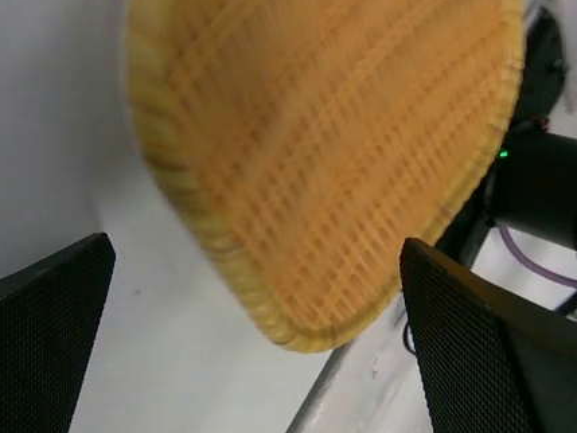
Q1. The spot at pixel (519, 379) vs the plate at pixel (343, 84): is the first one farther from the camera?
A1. Nope

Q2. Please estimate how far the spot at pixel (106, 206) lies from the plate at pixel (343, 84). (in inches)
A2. 3.8 inches

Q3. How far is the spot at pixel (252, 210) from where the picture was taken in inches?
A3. 7.1 inches

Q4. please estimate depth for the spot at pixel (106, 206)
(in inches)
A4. 5.8 inches

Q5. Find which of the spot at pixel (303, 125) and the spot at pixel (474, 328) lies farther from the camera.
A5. The spot at pixel (303, 125)

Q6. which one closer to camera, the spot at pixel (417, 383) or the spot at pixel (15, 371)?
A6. The spot at pixel (15, 371)

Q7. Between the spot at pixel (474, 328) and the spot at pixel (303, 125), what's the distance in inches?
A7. 4.2 inches

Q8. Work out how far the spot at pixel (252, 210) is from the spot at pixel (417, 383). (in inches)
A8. 9.4 inches

